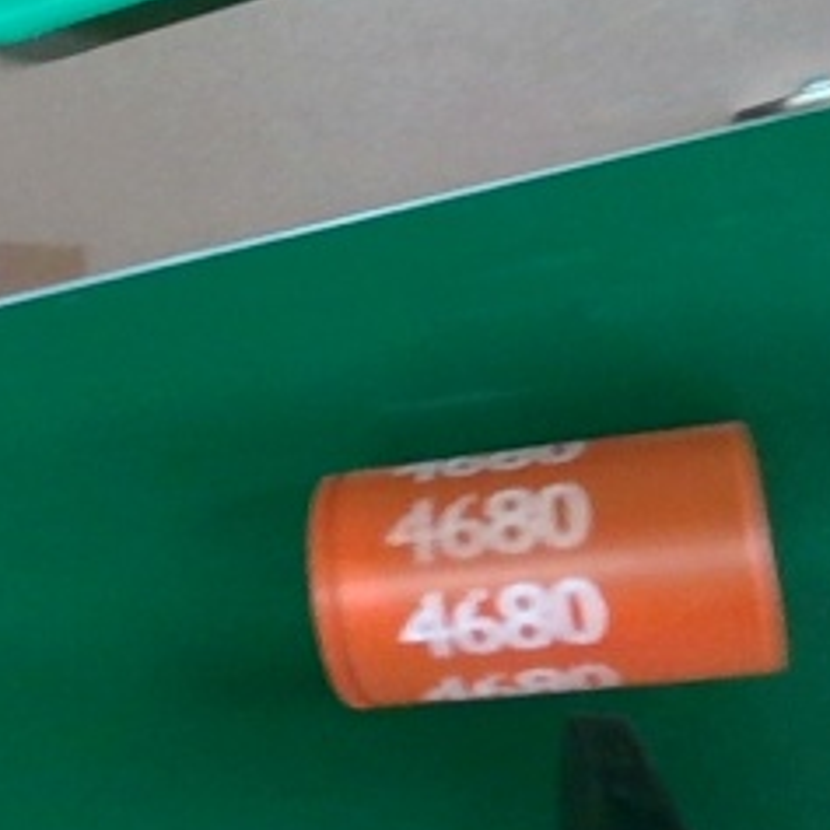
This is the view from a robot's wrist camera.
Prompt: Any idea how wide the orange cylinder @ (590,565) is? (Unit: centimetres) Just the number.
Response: 4.1

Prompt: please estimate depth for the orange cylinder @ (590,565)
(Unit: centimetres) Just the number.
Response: 22.6

